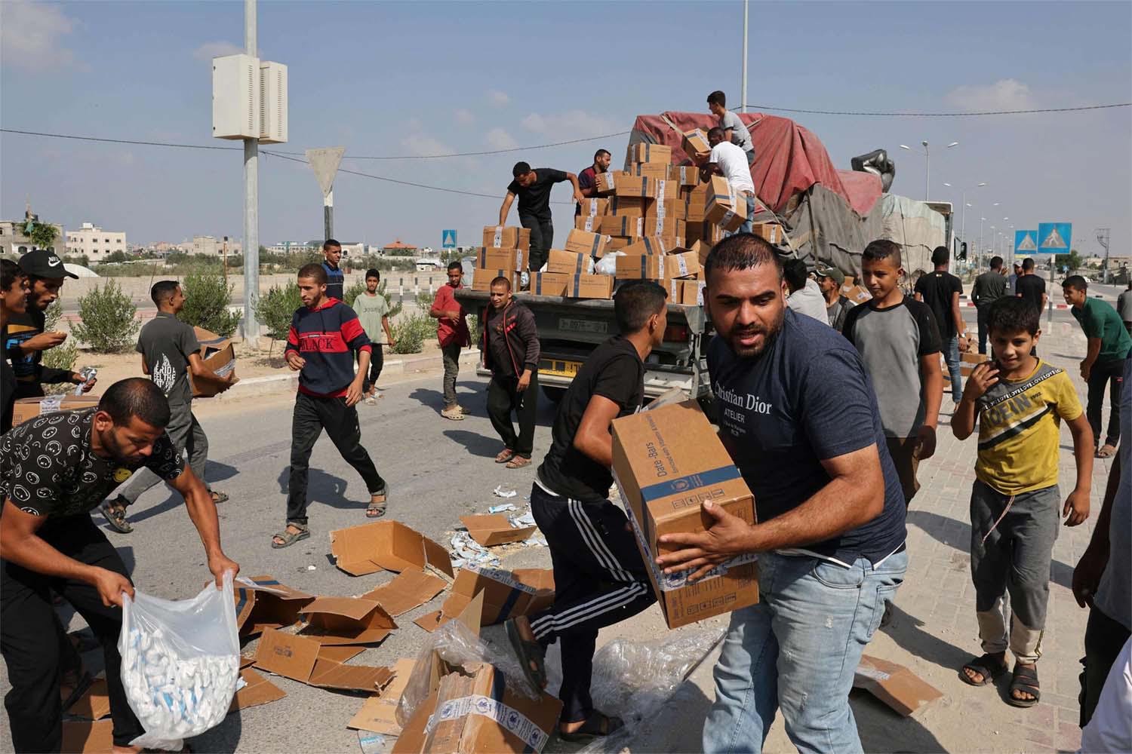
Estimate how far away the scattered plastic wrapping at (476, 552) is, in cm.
548.0
